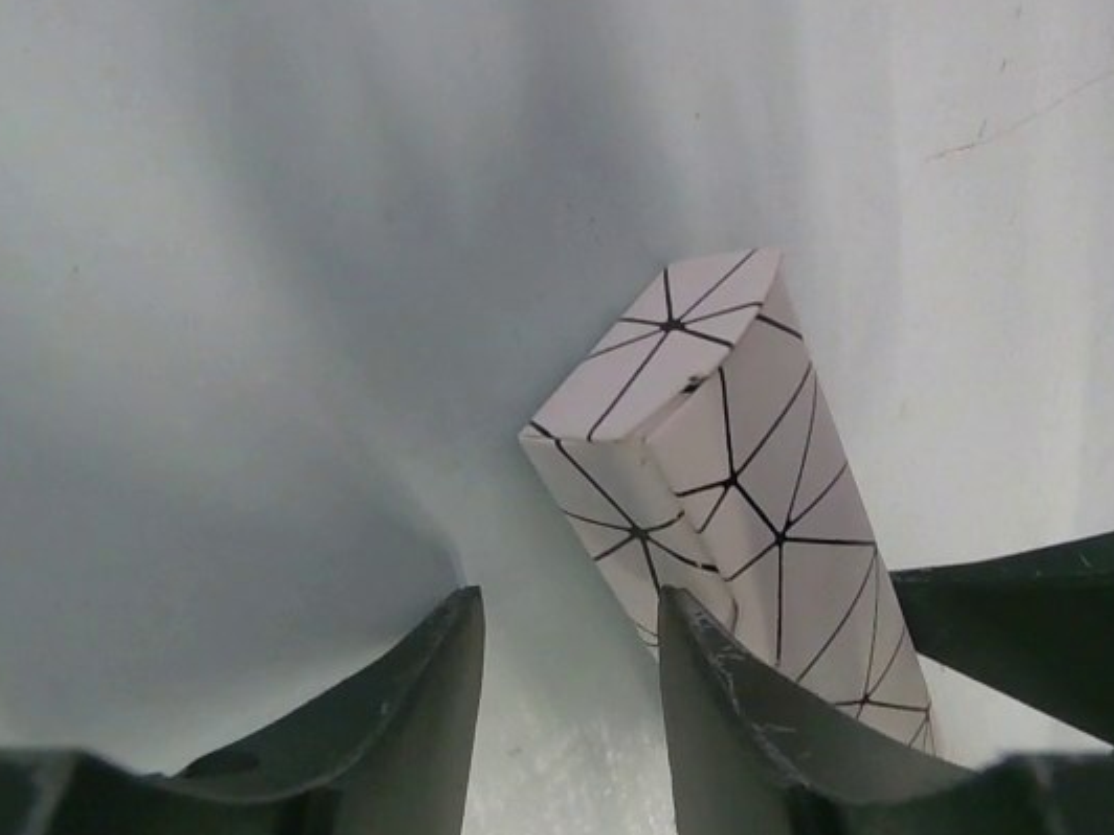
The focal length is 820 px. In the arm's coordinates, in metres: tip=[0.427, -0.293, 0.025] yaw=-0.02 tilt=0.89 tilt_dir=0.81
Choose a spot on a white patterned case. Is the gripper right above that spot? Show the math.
White patterned case: pixel (685, 448)
Going straight down, the gripper lands at: (521, 565)
Error right in the image ~ 0.010 m
Error up in the image ~ 0.027 m
Image right, in the arm's axes = (cos(yaw), sin(yaw)) = (cos(-0.02), sin(-0.02)) = (1.000, -0.020)
Image up, in the arm's axes = (-sin(yaw), cos(yaw)) = (0.020, 1.000)
Move = error right * image right + error up * image up = 0.010 * (1.000, -0.020) + 0.027 * (0.020, 1.000) = (0.011, 0.027) m
New position = tip + move = (0.427, -0.293) + (0.011, 0.027) = (0.438, -0.266) m
Distance to move = sqrt(0.011**2 + 0.027**2) = 0.029 m
Lined up (within 0.02 m)? 0.029 >= 0.02, so no
